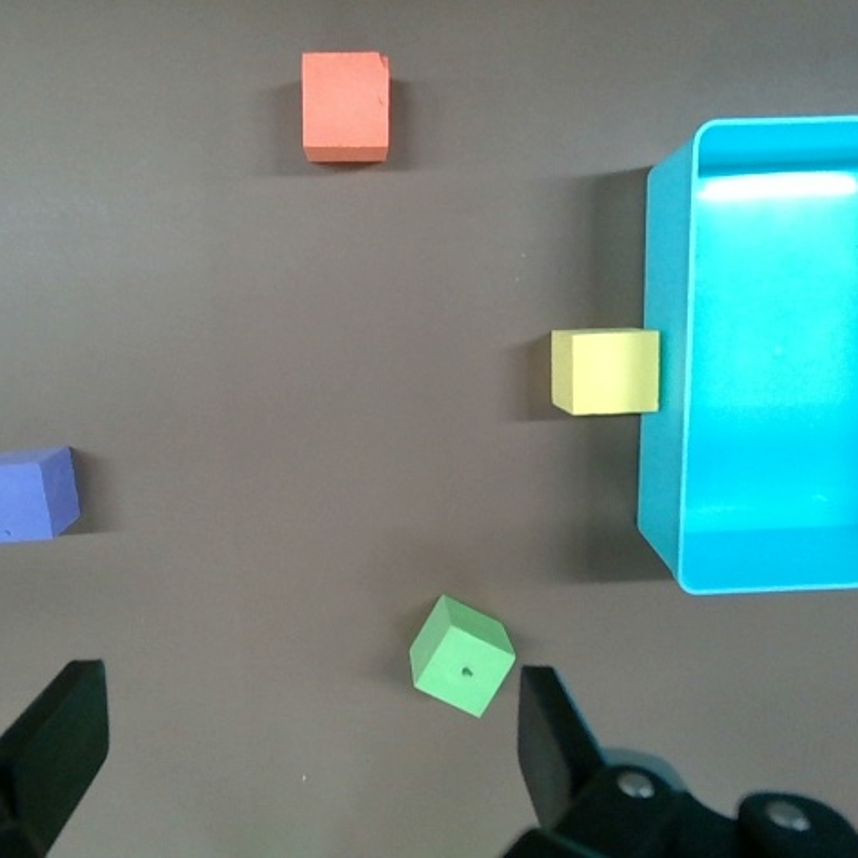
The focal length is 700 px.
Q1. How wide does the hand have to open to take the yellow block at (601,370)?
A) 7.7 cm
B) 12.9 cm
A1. A

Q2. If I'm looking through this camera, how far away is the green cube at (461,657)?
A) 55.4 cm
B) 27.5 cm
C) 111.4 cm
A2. A

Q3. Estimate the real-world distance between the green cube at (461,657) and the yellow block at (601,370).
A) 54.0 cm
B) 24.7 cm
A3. B

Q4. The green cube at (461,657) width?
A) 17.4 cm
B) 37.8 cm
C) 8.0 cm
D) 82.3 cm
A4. C

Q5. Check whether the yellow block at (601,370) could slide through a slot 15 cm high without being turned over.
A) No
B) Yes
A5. B

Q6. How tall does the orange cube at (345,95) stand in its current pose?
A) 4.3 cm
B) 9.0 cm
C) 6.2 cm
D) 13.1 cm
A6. C

